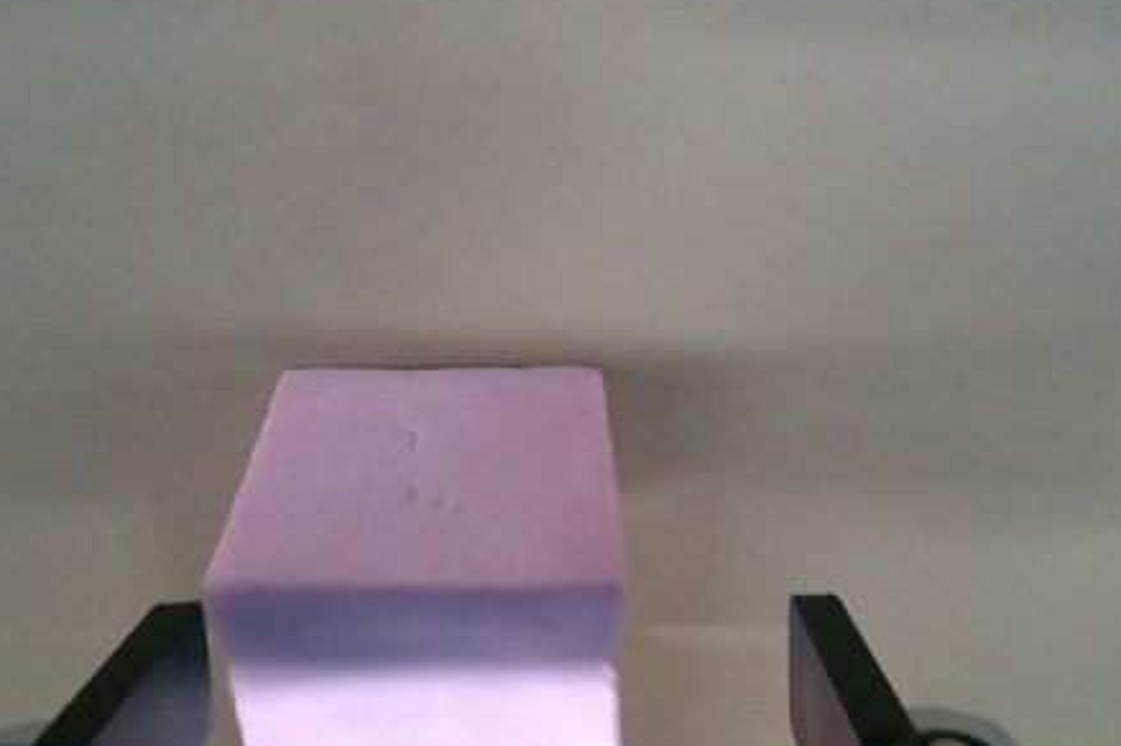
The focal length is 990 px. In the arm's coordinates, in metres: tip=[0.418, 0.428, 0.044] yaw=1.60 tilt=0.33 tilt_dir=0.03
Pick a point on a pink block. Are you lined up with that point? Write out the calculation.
Pink block: pixel (430, 619)
Spot straight below the gripper: (502, 611)
Offset right in the picture ≈ -0.008 m
Offset up in the picture ≈ 0.018 m
Picture right, in the arm's axes = (cos(yaw), sin(yaw)) = (cos(1.60), sin(1.60)) = (-0.029, 1.000)
Picture up, in the arm's axes = (-sin(yaw), cos(yaw)) = (-1.000, -0.029)
Move = offset right × picture right + offset up × picture up = -0.008 × (-0.029, 1.000) + 0.018 × (-1.000, -0.029) = (-0.018, -0.009) m
Target = tip + move = (0.418, 0.428) + (-0.018, -0.009) = (0.400, 0.419) m
Length of the move = √((-0.018)² + (-0.009)²) = 0.02012 m
Lined up (within 0.02 m)? 0.02012 ≥ 0.02, so no
